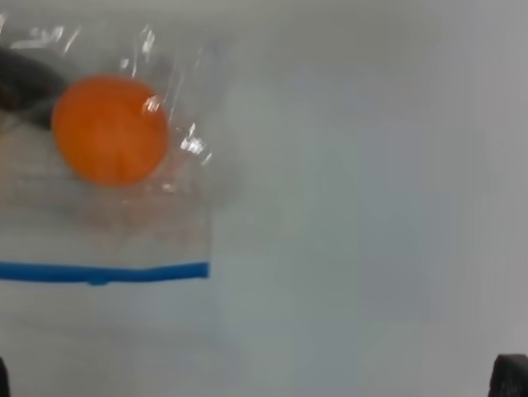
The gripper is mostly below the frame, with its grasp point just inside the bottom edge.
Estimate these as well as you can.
how far r the fingers from the orange
a. 32 cm
b. 66 cm
=> a
